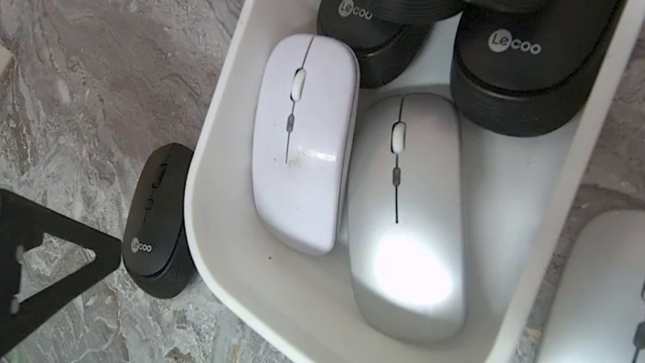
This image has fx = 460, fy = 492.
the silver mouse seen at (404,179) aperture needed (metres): 0.055
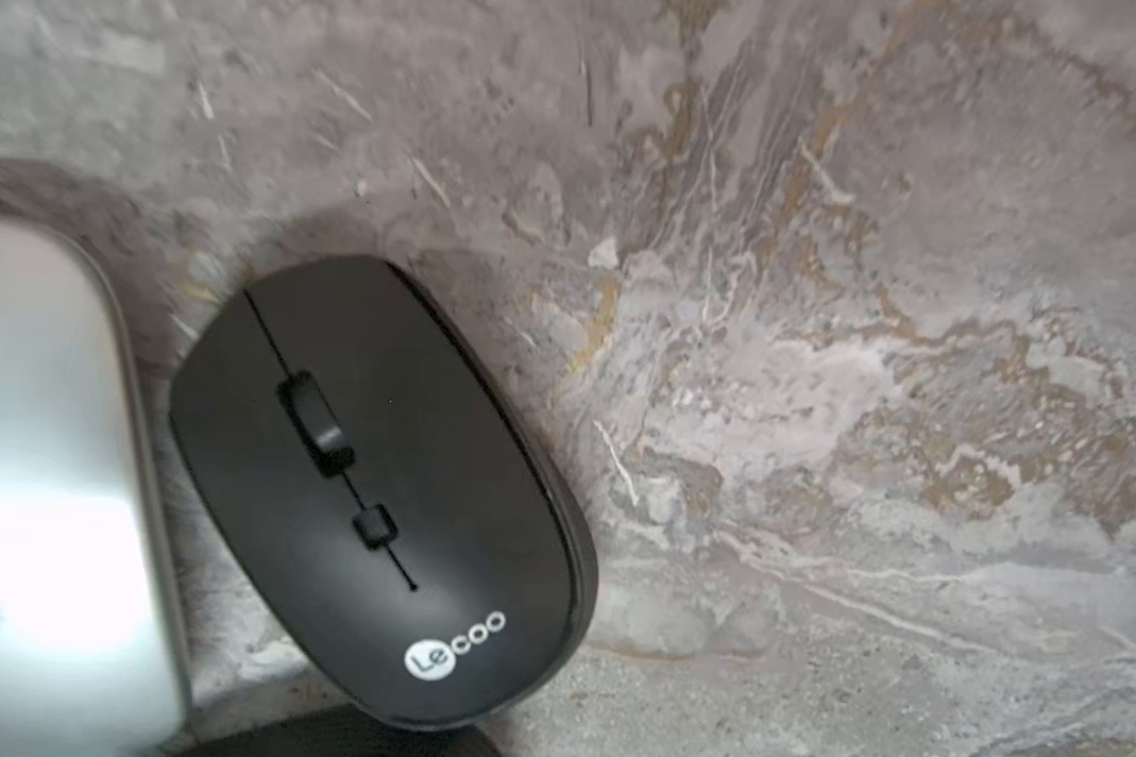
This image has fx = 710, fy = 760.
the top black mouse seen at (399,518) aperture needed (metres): 0.056
